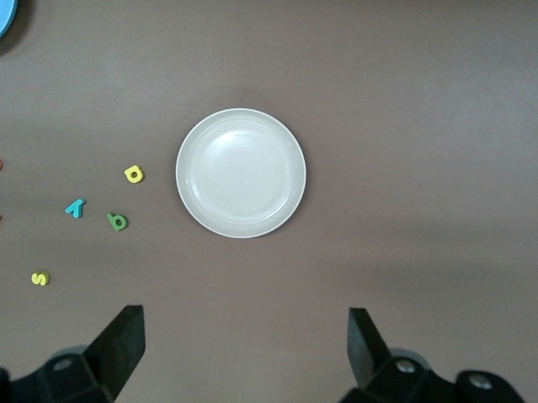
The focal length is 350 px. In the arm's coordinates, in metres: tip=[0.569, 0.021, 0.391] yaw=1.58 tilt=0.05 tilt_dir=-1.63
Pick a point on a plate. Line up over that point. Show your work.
Plate: at (240, 165)
Going straight down, the gripper lands at: (275, 199)
Gap right in the picture ≈ -0.054 m
Gap up in the picture ≈ 0.054 m
Picture right, in the arm's axes = (cos(yaw), sin(yaw)) = (cos(1.58), sin(1.58)) = (-0.009, 1.000)
Picture up, in the arm's axes = (-sin(yaw), cos(yaw)) = (-1.000, -0.009)
Move = gap right × picture right + gap up × picture up = -0.054 × (-0.009, 1.000) + 0.054 × (-1.000, -0.009) = (-0.054, -0.054) m
Goal = tip + move = (0.569, 0.021) + (-0.054, -0.054) = (0.515, -0.033) m
Length of the move = √((-0.054)² + (-0.054)²) = 0.076 m
Lined up before moving (within 0.02 m)? 0.076 ≥ 0.02, so no
